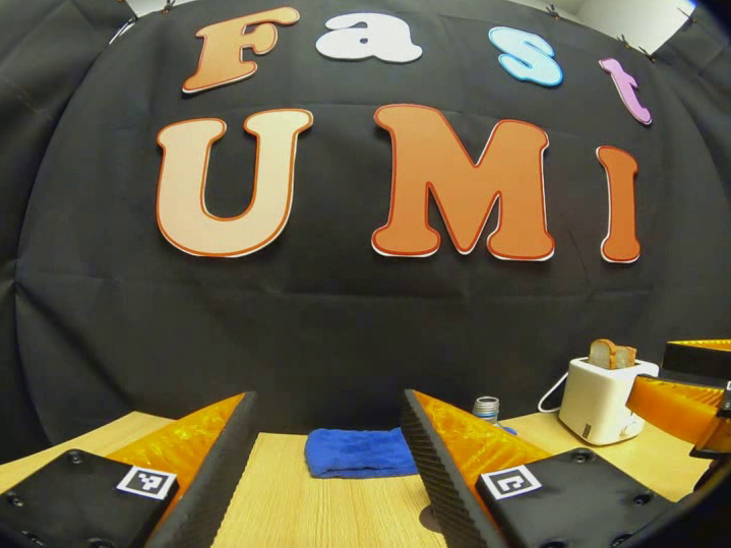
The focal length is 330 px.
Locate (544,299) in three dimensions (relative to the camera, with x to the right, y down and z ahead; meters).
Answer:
(0.350, 0.059, 0.565)

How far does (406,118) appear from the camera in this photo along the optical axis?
53.6 centimetres

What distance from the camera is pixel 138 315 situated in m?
0.515

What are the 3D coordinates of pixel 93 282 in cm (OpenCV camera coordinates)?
(-54.4, 2.7, 48.8)

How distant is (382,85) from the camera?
0.555 m

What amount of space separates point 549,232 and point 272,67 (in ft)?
2.270

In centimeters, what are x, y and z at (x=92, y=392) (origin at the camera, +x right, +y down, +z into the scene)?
(-58.1, 31.2, 47.8)

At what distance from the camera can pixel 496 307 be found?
1.861 feet

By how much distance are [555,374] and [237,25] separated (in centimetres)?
120.0

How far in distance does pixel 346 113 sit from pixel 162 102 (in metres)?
0.438

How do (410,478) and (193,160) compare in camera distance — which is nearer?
(410,478)

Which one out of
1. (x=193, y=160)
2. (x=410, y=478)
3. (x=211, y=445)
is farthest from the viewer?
(x=193, y=160)

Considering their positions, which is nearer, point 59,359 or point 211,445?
point 211,445

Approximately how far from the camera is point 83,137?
1.547 feet

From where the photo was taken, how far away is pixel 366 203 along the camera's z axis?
21.50 inches

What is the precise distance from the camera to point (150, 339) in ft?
1.704

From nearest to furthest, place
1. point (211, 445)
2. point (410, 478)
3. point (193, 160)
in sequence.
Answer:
point (211, 445) → point (410, 478) → point (193, 160)

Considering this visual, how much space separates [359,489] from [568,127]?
882 millimetres

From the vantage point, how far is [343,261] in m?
0.548

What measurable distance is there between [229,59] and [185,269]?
56.4cm

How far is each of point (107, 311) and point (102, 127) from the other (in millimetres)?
486

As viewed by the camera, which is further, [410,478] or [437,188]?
[437,188]

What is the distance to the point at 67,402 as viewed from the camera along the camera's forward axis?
17.28 inches
